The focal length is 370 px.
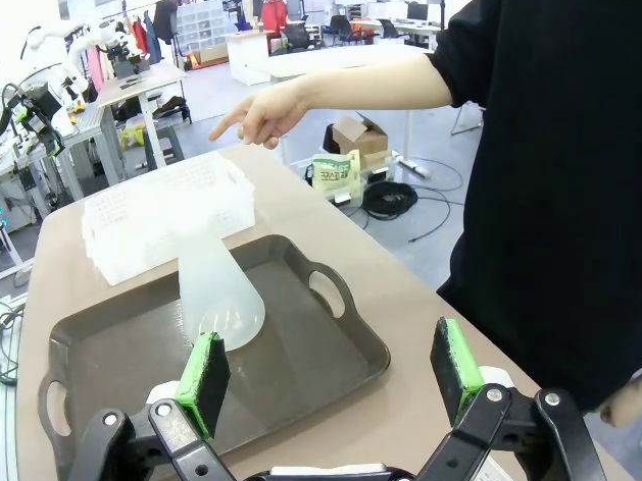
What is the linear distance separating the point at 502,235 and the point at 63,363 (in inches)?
23.54

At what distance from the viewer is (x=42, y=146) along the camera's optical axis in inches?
67.42

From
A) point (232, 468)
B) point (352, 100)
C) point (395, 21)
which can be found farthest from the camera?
point (395, 21)

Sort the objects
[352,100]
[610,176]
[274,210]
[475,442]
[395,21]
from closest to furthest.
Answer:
[475,442]
[610,176]
[352,100]
[274,210]
[395,21]

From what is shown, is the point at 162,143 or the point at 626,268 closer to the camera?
the point at 626,268

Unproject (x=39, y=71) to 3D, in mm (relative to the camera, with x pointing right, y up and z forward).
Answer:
(-541, 329, 508)

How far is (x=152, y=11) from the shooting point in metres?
3.20

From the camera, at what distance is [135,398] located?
36.5cm

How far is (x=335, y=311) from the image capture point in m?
0.46

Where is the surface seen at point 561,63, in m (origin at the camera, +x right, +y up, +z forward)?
(0.231, 0.172, 0.273)

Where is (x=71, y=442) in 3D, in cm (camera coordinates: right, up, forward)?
(-28.8, -23.1, 31.0)

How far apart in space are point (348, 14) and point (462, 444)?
751.5 centimetres

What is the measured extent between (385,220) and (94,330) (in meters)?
1.91

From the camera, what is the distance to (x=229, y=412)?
35.5 cm

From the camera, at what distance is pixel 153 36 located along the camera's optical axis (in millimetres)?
3245

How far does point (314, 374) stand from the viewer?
38.9 cm

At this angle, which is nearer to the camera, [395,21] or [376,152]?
[376,152]

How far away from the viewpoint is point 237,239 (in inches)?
23.69

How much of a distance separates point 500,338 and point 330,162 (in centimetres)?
172.8

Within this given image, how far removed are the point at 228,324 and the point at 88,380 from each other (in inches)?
8.25

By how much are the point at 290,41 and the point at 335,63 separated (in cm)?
435.3

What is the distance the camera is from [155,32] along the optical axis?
3.31 meters

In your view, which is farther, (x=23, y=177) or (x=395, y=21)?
(x=395, y=21)
